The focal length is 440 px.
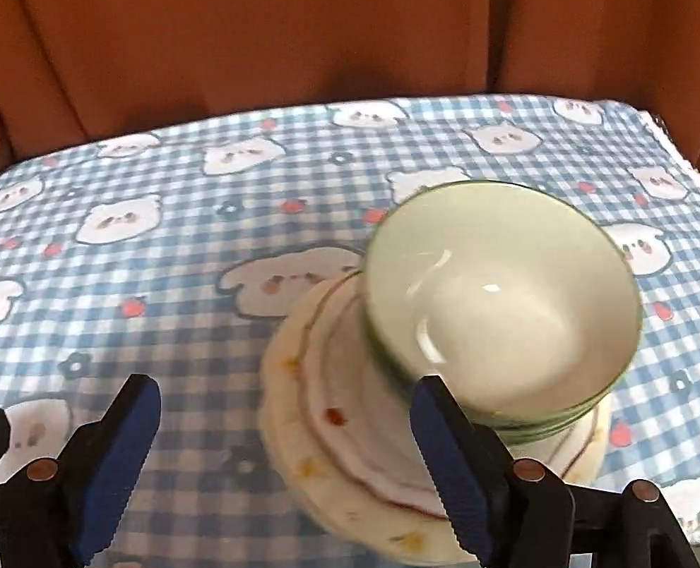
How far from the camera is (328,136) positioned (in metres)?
0.527

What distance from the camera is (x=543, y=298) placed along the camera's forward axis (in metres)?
0.210

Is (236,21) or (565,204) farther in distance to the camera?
(236,21)

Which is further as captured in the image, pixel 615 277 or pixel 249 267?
pixel 249 267

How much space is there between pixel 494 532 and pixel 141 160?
56.7 cm

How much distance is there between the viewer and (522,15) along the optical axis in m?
0.509

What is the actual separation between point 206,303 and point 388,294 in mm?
200

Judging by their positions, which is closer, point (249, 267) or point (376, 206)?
point (249, 267)

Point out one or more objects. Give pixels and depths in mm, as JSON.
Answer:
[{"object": "top bowl", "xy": [500, 308], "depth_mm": 214}]

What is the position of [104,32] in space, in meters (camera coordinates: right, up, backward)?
(-0.306, 0.330, -0.430)

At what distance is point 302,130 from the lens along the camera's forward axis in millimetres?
543

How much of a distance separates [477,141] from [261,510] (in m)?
0.480

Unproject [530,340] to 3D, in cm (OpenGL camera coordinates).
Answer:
(9.1, -2.8, -20.4)

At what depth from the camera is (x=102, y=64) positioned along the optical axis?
464mm

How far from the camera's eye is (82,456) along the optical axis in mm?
72

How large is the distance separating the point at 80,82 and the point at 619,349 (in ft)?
2.148

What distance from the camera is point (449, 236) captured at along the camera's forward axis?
213mm

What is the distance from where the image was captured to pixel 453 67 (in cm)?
55.5
